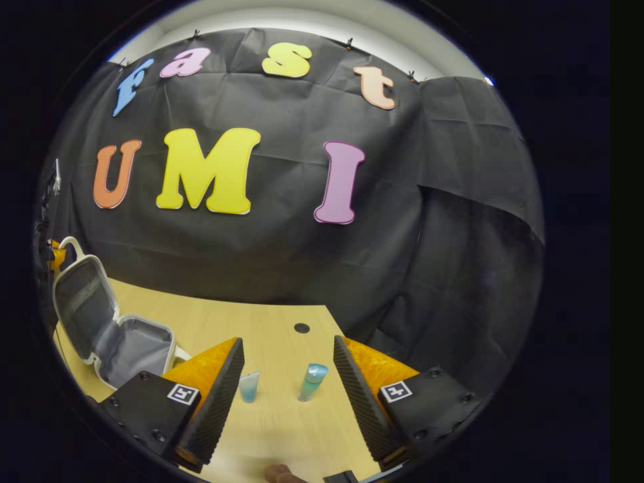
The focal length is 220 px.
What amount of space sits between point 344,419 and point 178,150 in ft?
3.30

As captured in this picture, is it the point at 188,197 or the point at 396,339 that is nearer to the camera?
the point at 188,197

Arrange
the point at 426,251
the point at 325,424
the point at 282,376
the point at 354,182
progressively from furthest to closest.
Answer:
the point at 426,251 → the point at 354,182 → the point at 282,376 → the point at 325,424

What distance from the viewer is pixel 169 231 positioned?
24.60 inches

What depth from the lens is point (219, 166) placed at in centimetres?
62.0

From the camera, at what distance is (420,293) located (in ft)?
3.11

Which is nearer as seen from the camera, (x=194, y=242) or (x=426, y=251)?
(x=194, y=242)

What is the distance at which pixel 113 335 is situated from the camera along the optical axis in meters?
0.31

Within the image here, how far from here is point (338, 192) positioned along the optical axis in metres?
0.75

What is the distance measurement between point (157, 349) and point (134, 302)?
0.32 meters

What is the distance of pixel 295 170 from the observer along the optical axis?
27.14 inches

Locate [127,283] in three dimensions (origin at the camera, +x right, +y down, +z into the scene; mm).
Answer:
(-767, 172, 605)

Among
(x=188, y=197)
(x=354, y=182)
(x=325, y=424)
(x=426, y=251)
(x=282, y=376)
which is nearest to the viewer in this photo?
(x=325, y=424)

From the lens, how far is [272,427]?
28.4 centimetres

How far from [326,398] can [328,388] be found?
1.43 inches

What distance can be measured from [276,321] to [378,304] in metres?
0.53

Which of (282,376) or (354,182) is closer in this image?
(282,376)

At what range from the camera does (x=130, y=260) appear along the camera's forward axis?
0.59 m

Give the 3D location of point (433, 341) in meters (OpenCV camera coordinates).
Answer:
(0.565, 0.513, 0.859)

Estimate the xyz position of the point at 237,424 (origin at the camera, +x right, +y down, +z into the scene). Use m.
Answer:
(-0.148, 0.420, 0.268)

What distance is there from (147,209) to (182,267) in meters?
0.28

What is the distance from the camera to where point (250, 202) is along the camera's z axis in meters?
0.68

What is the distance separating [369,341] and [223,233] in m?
1.01
